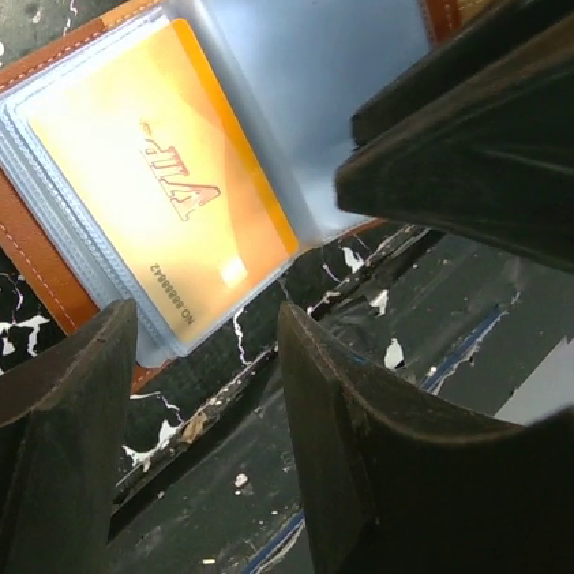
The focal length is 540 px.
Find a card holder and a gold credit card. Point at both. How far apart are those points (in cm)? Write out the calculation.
Card holder: pixel (293, 86), depth ≈ 16.6 cm
Gold credit card: pixel (145, 137), depth ≈ 15.3 cm
Difference in the image plane ≈ 4.8 cm
Depth difference = 16.6 - 15.3 = 1.3 cm
Straight-line distance = sqrt(difference in the image plane^2 + depth difference^2) = sqrt(4.8^2 + 1.3^2) = 5.0 cm
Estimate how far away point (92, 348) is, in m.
0.104
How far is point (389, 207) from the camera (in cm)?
13.8
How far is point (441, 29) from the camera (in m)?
0.162
